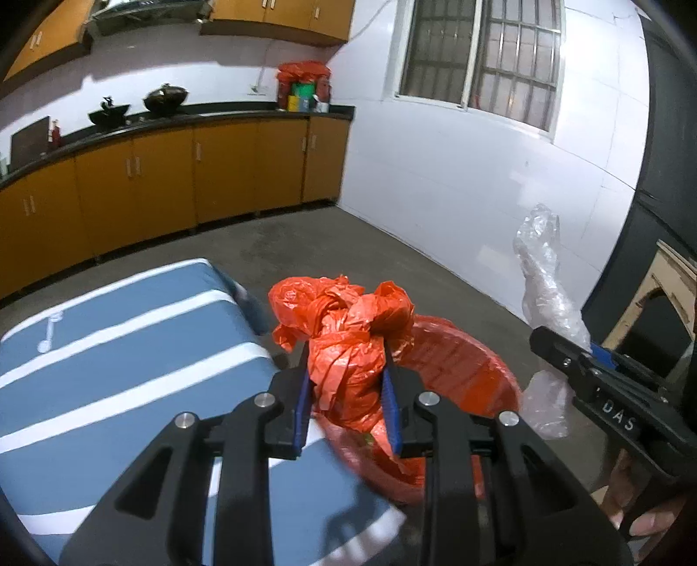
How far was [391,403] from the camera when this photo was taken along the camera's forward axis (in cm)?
7.9

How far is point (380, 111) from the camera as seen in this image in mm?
1564

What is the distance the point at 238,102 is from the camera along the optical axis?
160.8 cm

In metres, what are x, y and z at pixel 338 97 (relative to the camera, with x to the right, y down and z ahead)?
(-0.069, -1.523, 1.788)

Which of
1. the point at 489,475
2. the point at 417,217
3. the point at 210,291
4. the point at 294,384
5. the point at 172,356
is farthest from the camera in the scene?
the point at 417,217

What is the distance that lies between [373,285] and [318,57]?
82.03 inches

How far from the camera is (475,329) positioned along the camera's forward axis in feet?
3.811

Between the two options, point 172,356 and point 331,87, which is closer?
point 172,356

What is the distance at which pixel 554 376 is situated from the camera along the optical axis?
12.6 cm

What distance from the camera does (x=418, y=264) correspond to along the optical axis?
1596 millimetres

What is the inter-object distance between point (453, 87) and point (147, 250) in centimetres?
221.8

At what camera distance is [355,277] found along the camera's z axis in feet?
4.533

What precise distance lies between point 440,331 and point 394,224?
150.4cm

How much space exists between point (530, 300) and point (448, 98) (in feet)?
5.923

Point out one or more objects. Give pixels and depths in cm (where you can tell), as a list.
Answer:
- barred window (479, 56)
- crumpled orange plastic bag (348, 322): 11.2 cm
- red bin (479, 365): 37.7 cm

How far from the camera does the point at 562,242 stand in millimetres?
977

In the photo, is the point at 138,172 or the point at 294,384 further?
the point at 138,172

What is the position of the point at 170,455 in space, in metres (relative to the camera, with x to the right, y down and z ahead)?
(-0.048, 0.047, 0.050)
